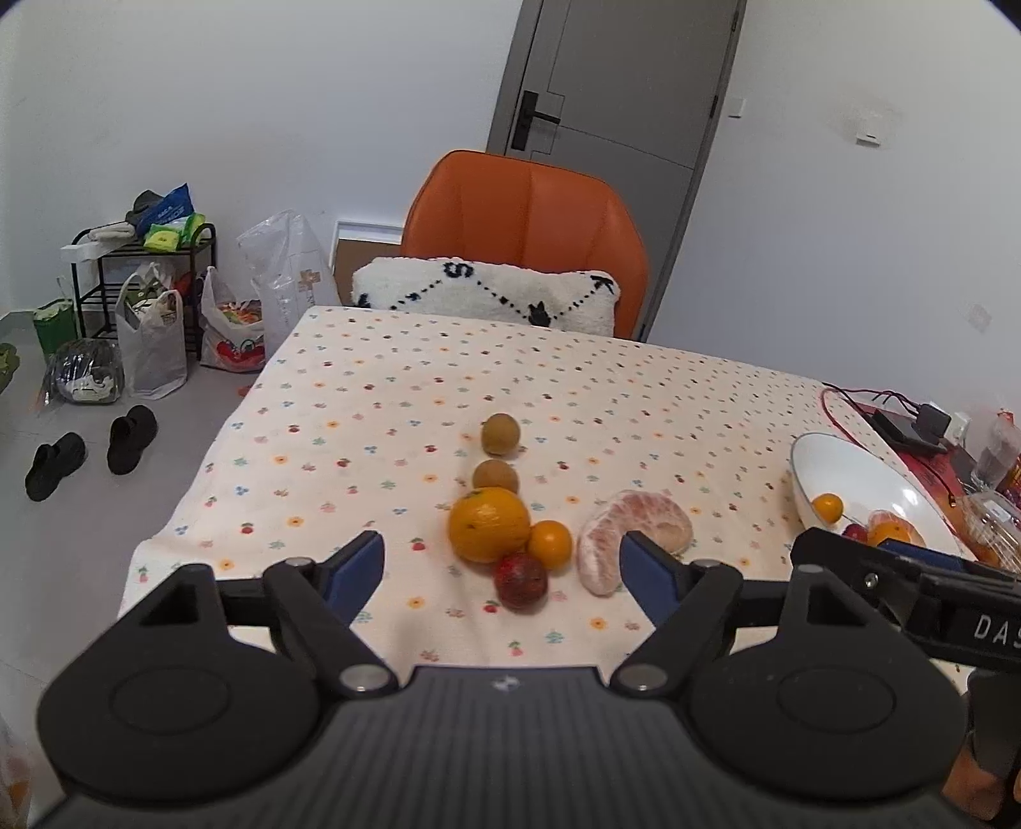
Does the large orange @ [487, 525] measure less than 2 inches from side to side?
Yes
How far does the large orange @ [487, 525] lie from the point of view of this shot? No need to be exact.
9 inches
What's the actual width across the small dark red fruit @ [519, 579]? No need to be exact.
1 inch
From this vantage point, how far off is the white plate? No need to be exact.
14 inches
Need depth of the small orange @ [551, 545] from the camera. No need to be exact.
9 inches
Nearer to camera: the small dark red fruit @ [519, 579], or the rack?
The small dark red fruit
